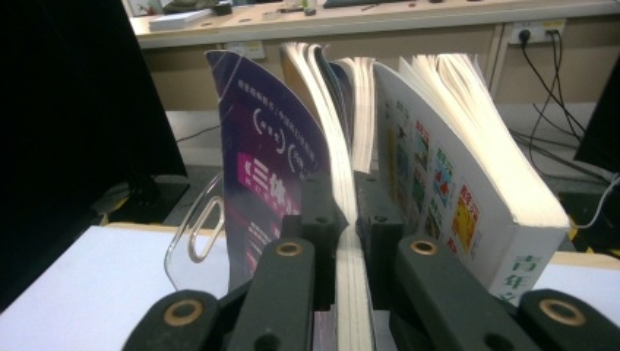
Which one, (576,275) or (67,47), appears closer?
(576,275)

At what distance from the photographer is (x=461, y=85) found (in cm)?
19.6

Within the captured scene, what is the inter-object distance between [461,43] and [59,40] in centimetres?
153.4

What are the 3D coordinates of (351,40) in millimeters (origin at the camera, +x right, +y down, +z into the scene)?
(181, -590, 1375)

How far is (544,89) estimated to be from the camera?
131.5 centimetres

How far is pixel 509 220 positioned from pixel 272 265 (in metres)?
0.090

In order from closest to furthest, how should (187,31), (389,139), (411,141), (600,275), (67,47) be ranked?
(411,141)
(389,139)
(600,275)
(67,47)
(187,31)

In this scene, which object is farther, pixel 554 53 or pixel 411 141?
pixel 554 53

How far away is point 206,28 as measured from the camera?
1462 mm

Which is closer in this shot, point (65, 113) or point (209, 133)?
point (65, 113)

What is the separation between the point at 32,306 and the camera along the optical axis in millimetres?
424

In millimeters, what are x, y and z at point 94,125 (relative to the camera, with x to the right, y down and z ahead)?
(-960, -228, 1406)

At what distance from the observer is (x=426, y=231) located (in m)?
0.212

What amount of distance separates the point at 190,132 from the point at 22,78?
44.96 inches

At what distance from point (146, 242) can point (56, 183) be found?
44.74 inches

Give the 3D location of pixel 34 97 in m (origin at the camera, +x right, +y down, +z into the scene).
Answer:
(-1.037, -0.297, 1.188)

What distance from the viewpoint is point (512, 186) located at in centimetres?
11.8

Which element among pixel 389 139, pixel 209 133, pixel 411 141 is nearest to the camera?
pixel 411 141

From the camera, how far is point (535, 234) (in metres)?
0.106

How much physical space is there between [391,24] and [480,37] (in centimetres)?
36.2

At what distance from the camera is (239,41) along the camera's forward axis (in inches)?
57.52

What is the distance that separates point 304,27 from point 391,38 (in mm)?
371

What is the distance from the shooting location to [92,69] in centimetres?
123.9
